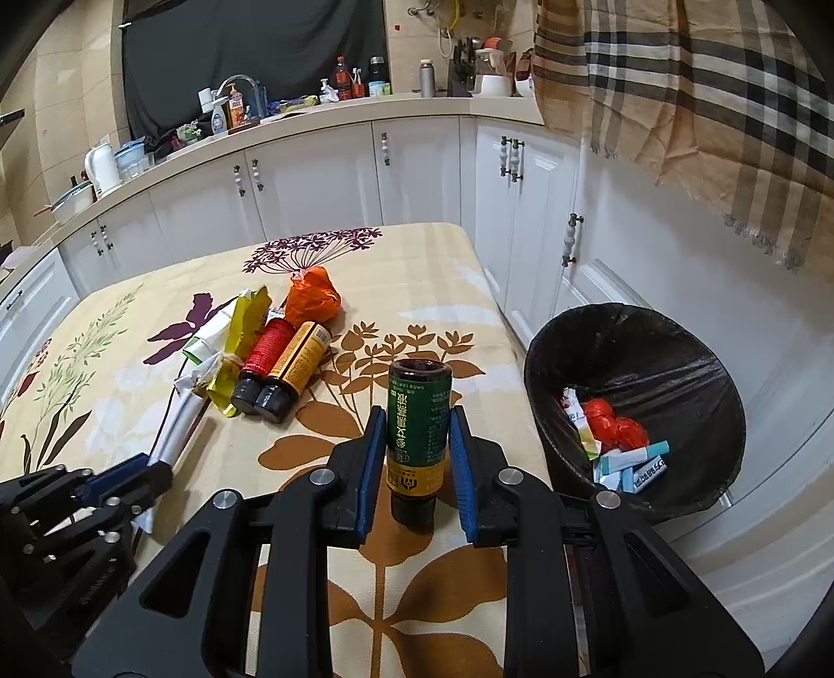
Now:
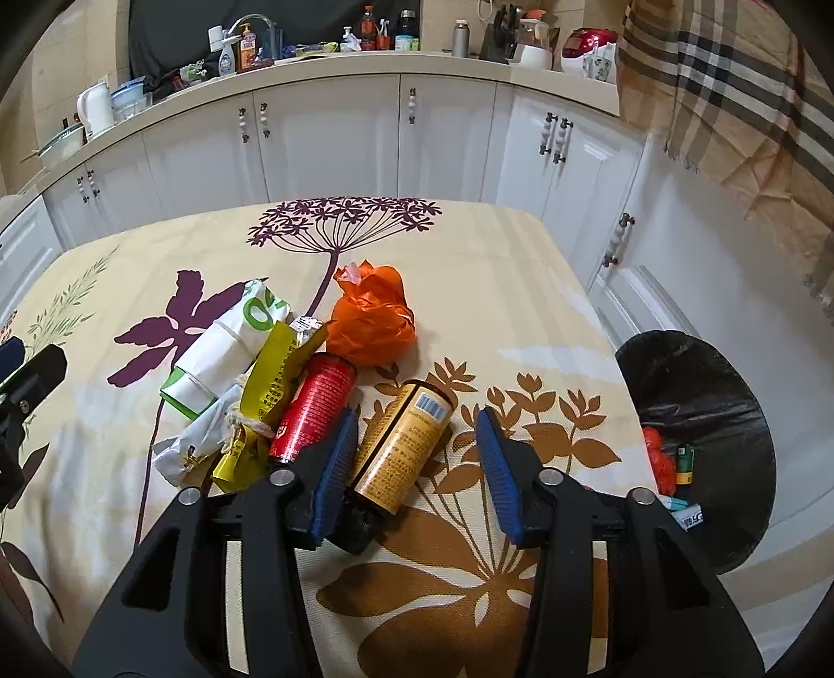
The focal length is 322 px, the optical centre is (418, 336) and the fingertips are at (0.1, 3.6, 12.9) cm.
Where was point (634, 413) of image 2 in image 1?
[506, 344]
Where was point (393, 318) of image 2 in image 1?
[318, 293]
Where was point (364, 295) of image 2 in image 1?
[301, 282]
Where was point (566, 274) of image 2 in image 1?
[468, 260]
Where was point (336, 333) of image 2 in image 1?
[288, 307]
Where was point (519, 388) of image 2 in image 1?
[408, 333]
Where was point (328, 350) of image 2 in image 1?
[283, 318]
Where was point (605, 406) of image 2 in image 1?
[475, 339]
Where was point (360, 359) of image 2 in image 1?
[302, 321]
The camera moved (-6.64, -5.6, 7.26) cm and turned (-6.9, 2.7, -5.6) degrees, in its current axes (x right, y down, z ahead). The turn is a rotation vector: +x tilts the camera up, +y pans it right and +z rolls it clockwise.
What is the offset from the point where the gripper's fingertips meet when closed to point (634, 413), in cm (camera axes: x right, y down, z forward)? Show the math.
In image 1: (506, 344)
Lens distortion: too large to triangulate
Depth ≈ 14.0 cm
Right of the camera ≈ 11.5 cm
Down from the camera ≈ 4.1 cm
From the fingertips = (right, down, depth) - fingertips = (11.5, 4.1, 14.0) - (0.1, 3.6, 12.9) = (11.4, 0.5, 1.1) cm
Would the fingertips close on that exact spot? no
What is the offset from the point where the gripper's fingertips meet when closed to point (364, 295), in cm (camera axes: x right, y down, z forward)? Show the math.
In image 1: (301, 282)
Lens distortion: too large to triangulate
Depth ≈ 13.6 cm
Right of the camera = (x - centre x) × depth / focal length = (364 - 418) × 13.6 / 322 = -2.3 cm
Down from the camera = (y - centre y) × depth / focal length = (295 - 336) × 13.6 / 322 = -1.7 cm
From the fingertips = (right, down, depth) - fingertips = (-2.3, -1.7, 13.6) - (0.1, 3.6, 12.9) = (-2.4, -5.3, 0.7) cm
Would the fingertips close on that exact spot? no
